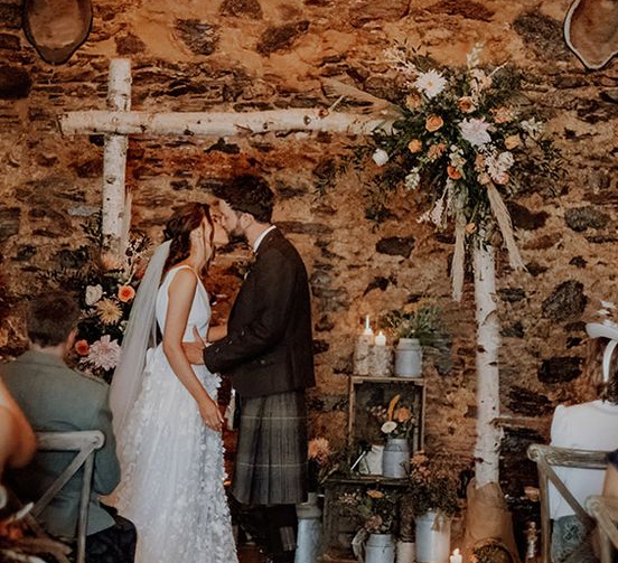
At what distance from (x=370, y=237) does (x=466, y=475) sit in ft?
4.92

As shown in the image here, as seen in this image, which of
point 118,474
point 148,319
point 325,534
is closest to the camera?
point 118,474

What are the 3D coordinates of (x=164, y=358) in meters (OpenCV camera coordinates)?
(-0.63, 0.34, 5.34)

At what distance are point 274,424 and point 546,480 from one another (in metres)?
1.48

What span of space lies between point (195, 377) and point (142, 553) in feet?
2.51

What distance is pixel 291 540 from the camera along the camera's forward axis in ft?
17.1

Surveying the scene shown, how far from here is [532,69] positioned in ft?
23.4

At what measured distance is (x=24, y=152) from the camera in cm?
747

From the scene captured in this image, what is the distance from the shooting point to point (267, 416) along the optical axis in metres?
5.22

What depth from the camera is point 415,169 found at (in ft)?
19.4

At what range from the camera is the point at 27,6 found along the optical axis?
7.43 meters

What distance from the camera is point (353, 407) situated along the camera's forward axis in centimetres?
691

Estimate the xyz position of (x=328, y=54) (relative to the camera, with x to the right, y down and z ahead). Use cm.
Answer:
(12, -137, 730)

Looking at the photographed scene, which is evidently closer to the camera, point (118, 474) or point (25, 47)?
point (118, 474)

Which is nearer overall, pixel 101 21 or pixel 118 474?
pixel 118 474

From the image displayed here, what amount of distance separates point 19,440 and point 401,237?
4201mm

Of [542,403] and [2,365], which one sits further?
[542,403]

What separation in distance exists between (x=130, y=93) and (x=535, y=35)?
7.88 ft

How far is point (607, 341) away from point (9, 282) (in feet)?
14.2

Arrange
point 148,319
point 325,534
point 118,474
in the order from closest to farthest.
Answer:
point 118,474
point 148,319
point 325,534

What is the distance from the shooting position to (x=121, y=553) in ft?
14.0

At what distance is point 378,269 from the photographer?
7.23 metres

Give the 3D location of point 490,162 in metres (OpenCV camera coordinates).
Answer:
(0.88, -0.57, 5.83)
